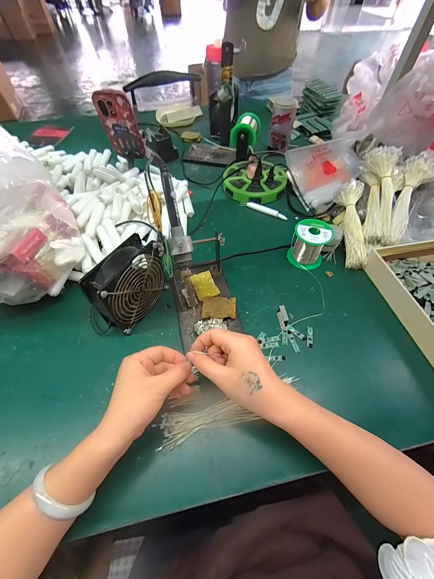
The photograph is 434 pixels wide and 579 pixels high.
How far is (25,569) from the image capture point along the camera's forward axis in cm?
21.4

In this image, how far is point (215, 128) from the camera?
0.759 m

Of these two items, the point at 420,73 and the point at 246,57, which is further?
the point at 246,57

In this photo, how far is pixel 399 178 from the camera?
1.586ft

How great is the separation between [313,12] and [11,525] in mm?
1362

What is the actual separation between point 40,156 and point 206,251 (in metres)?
0.578

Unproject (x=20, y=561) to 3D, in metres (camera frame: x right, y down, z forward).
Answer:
(-0.172, 0.237, 0.211)

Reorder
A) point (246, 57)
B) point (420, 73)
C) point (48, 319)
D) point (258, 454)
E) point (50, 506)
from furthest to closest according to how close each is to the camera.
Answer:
point (246, 57) → point (420, 73) → point (48, 319) → point (258, 454) → point (50, 506)

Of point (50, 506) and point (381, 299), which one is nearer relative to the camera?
point (50, 506)

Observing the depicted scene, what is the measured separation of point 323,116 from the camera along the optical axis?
84.6 centimetres

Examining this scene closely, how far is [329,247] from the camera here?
504mm

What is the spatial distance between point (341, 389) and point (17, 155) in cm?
58.0

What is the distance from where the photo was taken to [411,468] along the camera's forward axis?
255 millimetres

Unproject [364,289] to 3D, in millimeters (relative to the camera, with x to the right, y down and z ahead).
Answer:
(277, 0, 454)

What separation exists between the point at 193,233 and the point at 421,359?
1.522 feet

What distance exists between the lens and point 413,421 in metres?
0.318

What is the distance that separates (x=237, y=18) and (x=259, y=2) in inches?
3.62

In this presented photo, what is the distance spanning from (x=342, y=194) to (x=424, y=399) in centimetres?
39.4

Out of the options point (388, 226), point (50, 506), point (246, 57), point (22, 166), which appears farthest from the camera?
point (246, 57)

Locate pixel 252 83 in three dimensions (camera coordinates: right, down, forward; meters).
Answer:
(0.145, -0.833, 0.977)

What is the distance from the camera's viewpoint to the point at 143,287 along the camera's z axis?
38.3 cm

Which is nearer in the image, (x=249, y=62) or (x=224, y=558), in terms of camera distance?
(x=224, y=558)

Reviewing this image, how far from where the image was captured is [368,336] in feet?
1.248
